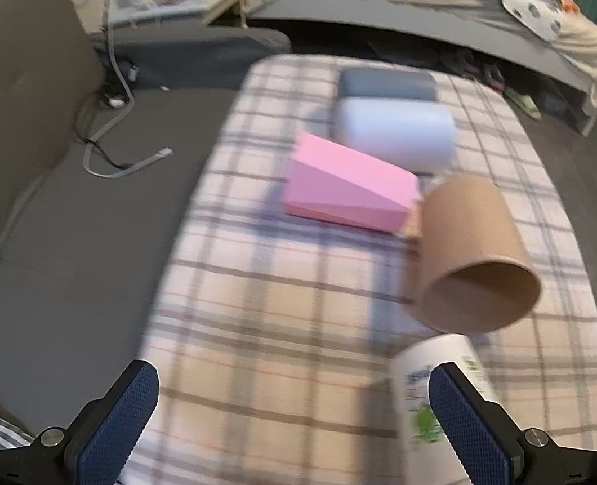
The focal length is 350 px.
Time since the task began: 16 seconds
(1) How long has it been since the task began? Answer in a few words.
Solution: 16 seconds
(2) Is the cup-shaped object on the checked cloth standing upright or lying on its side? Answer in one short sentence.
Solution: It is lying on its side.
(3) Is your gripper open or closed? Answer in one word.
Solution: Open
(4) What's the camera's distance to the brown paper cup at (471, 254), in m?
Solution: 0.178 m
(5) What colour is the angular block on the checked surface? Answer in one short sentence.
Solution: The angular block is pink.
